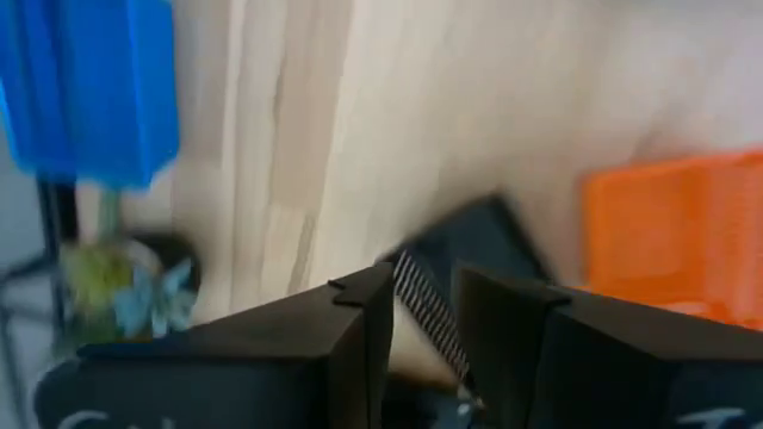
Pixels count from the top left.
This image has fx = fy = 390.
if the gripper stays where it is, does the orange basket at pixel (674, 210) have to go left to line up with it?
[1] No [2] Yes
2
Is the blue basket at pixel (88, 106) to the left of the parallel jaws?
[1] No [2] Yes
2
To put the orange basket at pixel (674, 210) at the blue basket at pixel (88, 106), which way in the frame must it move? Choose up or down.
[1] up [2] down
1
